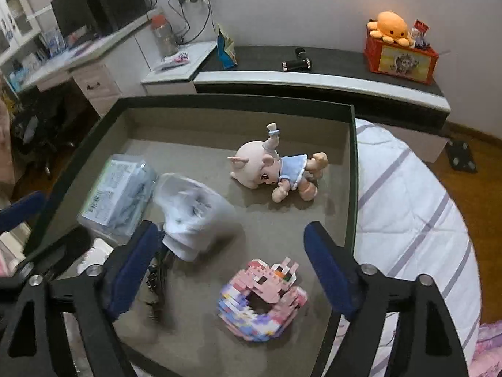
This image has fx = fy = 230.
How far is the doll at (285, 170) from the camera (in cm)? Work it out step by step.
Actual size ≈ 7.2 cm
Edges: (243, 145), (317, 189)
Size in the image = √((317 - 243)² + (189 - 145)²) = 86 px
Depth = focal length · actual size / size in the image = 230 · 7.2 / 86 = 19.3 cm
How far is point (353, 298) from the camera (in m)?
0.060
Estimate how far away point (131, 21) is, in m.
0.926
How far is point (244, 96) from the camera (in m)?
0.208
